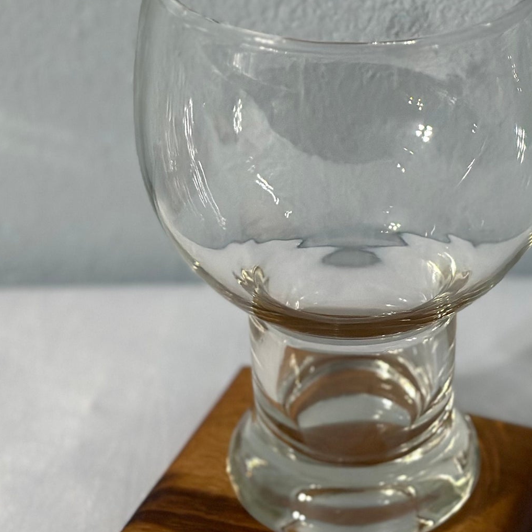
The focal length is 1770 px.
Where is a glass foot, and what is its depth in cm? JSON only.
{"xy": [354, 488], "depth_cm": 40.3}
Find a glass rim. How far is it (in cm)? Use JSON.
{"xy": [316, 44], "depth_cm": 33.4}
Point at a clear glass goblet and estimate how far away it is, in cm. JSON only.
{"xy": [349, 175], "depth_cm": 36.7}
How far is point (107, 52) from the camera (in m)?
0.492
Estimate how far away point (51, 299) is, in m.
0.515
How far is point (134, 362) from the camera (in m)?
0.483
